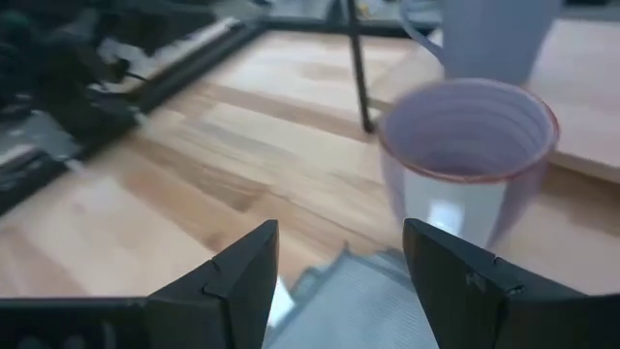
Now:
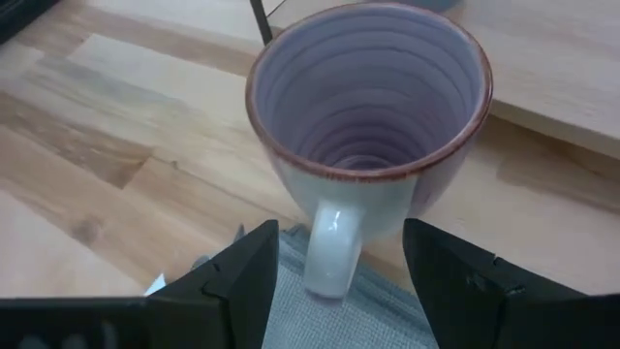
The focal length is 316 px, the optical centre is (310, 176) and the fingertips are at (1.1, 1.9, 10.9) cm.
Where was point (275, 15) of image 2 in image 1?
[374, 90]
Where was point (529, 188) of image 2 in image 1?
[605, 232]
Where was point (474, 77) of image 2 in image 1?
[541, 122]
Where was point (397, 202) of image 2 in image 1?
[490, 204]
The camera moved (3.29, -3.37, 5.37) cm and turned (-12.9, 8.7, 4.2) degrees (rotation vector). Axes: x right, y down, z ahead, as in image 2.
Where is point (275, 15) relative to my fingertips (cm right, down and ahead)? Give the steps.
Match in image 1: (374, 90)
Lens distortion: small
Without the rotation = (374, 90) rotated by (12.9, -8.7, -4.2) degrees = (319, 6)
Shift in x = 319 − 275 = 44 px
Pixels from centre = 319 − 310 = 9 px
Depth = (focal length × move right − pixels from centre × move ahead) / shift = (316 × 3.29 − 9 × 5.37) / 44 = (1039.64 − 48.33) / 44 = 991.31 / 44 = 22.5 cm
Right of the camera = (x − centre x) × depth / focal length = (275 − 310) × 22.5 / 316 = -2.5 cm
Down from the camera = (y − centre y) × depth / focal length = (15 − 176) × 22.5 / 316 = -11.5 cm
From the fingertips = (right, down, depth) − fingertips = (-2.5, -11.5, 22.5) − (1.1, 1.9, 10.9) = (-3.6, -13.4, 11.6) cm
Is that point where the fingertips would close? no
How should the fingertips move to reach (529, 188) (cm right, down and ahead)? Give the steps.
Match in image 1: (605, 232)
Lens distortion: small
Without the rotation = (605, 232) rotated by (12.9, -8.7, -4.2) degrees = (525, 140)
Shift in y = 140 − 188 = -48 px
Pixels from centre = 140 − 176 = -36 px
Depth = (focal length × move down − pixels from centre × move ahead) / shift = (316 × (-3.37) − (-36) × 5.37) / (-48) = (-1064.92 − (-193.32)) / (-48) = -871.6 / (-48) = 18.2 cm
Right of the camera ≈ 12.8 cm
Down from the camera ≈ 0.7 cm
From the fingertips = (right, down, depth) − fingertips = (12.8, 0.7, 18.2) − (1.1, 1.9, 10.9) = (11.7, -1.2, 7.3) cm
Is that point where the fingertips would close? no
